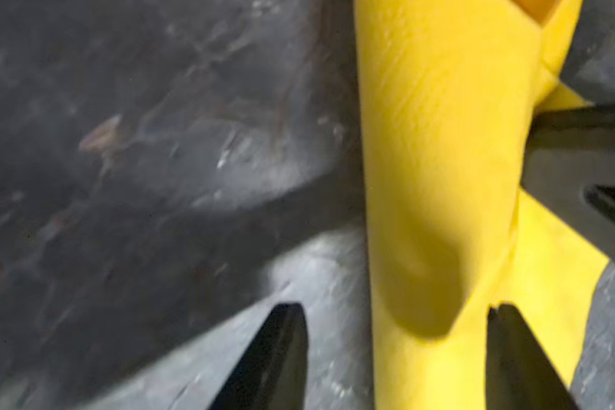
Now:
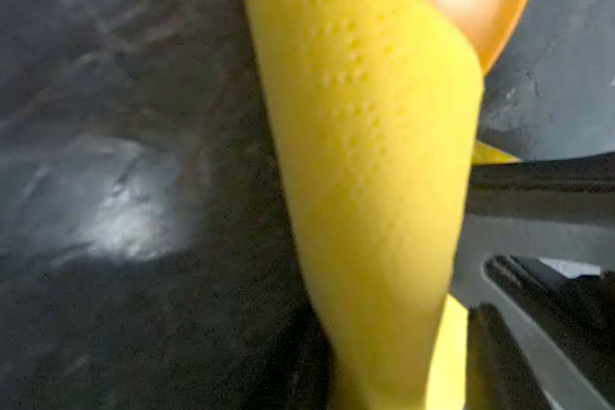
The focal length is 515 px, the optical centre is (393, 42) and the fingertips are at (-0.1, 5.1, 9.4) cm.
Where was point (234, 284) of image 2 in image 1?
[326, 218]
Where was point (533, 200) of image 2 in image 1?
out of view
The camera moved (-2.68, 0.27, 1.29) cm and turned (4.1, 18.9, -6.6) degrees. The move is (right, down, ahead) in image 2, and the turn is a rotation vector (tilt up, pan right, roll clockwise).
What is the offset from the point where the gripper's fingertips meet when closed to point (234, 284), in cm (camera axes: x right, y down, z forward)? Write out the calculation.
Same point in image 1: (326, 218)
Lens distortion: small
With the camera's turn undone = (326, 218) rotated by (-4.1, -18.9, 6.6) degrees = (107, 263)
Parallax in x = 107 − 234 = -127 px
Pixels from centre = 107 − 393 = -286 px
Depth = (focal length × move right − pixels from centre × move ahead) ÷ parallax = (515 × (-2.68) − (-286) × 1.29) ÷ (-127) = (-1380.2 − (-368.94)) ÷ (-127) = -1011.26 ÷ (-127) = 8.0 cm
Right of the camera ≈ -2.5 cm
Down from the camera ≈ 3.5 cm
Offset = (right, down, depth) − fingertips = (-2.5, 3.5, 8.0) − (-0.1, 5.1, 9.4) = (-2.4, -1.6, -1.4) cm
Between the fingers? no
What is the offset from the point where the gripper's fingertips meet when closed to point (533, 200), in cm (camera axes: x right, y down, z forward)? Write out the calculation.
Same point in image 1: out of view, so can't triangulate
Estimated depth ≈ 10.4 cm
Right of the camera ≈ 2.8 cm
Down from the camera ≈ 3.0 cm
Offset = (right, down, depth) − fingertips = (2.8, 3.0, 10.4) − (-0.1, 5.1, 9.4) = (2.9, -2.1, 1.0) cm
Between the fingers? no
